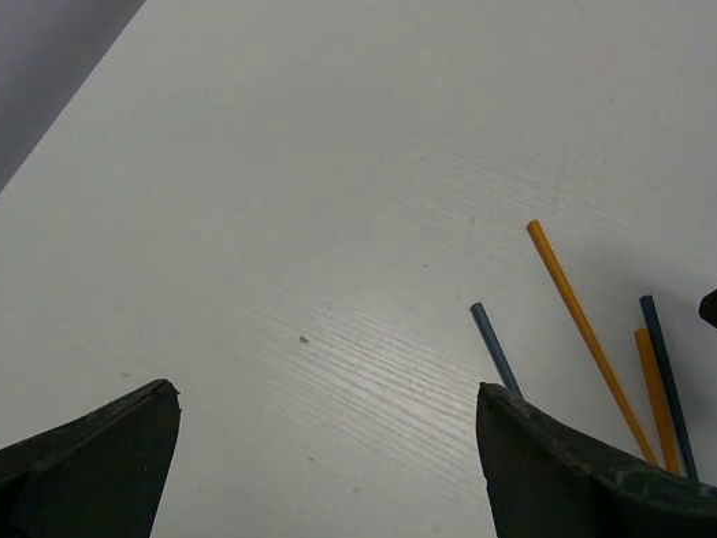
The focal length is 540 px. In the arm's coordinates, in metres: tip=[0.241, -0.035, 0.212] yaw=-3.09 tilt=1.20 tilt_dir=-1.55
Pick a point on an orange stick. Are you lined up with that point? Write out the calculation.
Orange stick: at (535, 229)
Where the gripper would land, going straight down: (314, 458)
Gap right in the image ≈ 0.158 m
Gap up in the image ≈ 0.164 m
Image right, in the arm's axes = (cos(yaw), sin(yaw)) = (cos(-3.09), sin(-3.09)) = (-0.999, -0.052)
Image up, in the arm's axes = (-sin(yaw), cos(yaw)) = (0.052, -0.999)
Move = gap right * image right + gap up * image up = 0.158 * (-0.999, -0.052) + 0.164 * (0.052, -0.999) = (-0.149, -0.172) m
New position = tip + move = (0.241, -0.035) + (-0.149, -0.172) = (0.092, -0.207) m
Distance to move = sqrt((-0.149)^2 + (-0.172)^2) = 0.228 m
Lined up (within 0.02 m)? 0.228 >= 0.02, so no
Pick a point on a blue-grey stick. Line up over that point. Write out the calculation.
Blue-grey stick: at (647, 304)
Where the gripper would land, going straight down: (314, 458)
Gap right in the image ≈ 0.234 m
Gap up in the image ≈ 0.108 m
Image right, in the arm's axes = (cos(yaw), sin(yaw)) = (cos(-3.09), sin(-3.09)) = (-0.999, -0.052)
Image up, in the arm's axes = (-sin(yaw), cos(yaw)) = (0.052, -0.999)
Move = gap right * image right + gap up * image up = 0.234 * (-0.999, -0.052) + 0.108 * (0.052, -0.999) = (-0.228, -0.120) m
New position = tip + move = (0.241, -0.035) + (-0.228, -0.120) = (0.013, -0.155) m
Distance to move = sqrt((-0.228)^2 + (-0.120)^2) = 0.258 m
Lined up before the move (within 0.02 m)? 0.258 >= 0.02, so no
